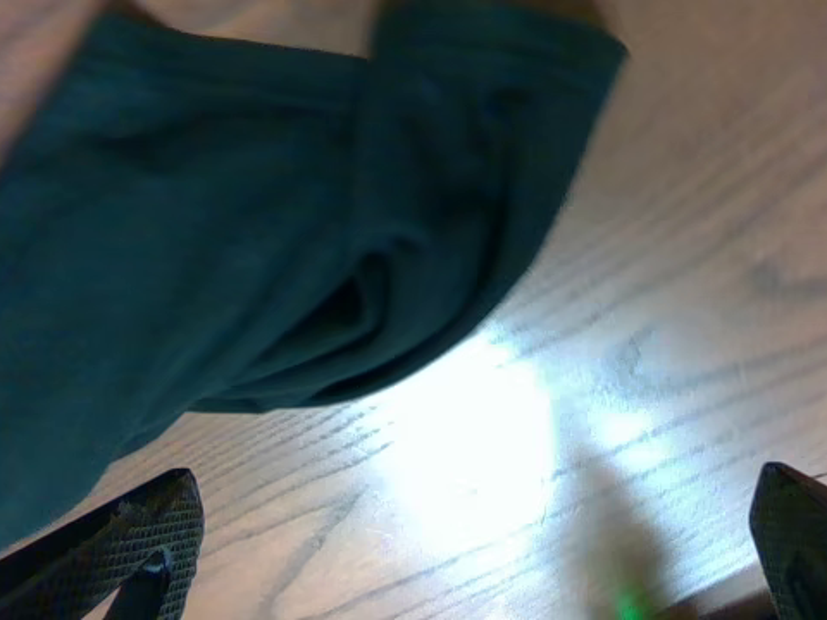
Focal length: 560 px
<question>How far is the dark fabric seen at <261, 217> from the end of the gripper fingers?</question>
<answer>Roughly 16.2 cm.</answer>
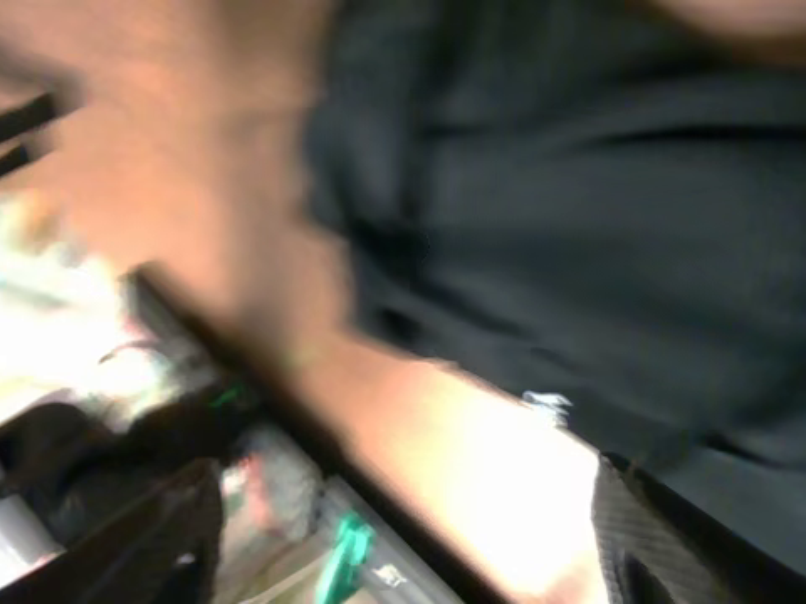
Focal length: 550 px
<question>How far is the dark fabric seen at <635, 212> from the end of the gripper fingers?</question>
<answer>Roughly 11.8 cm.</answer>
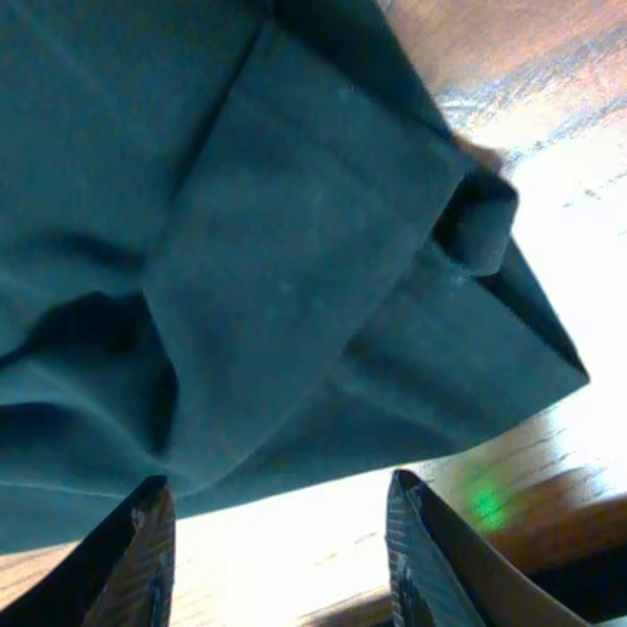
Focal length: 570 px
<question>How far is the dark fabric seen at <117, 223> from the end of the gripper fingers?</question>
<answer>Roughly 12.2 cm.</answer>
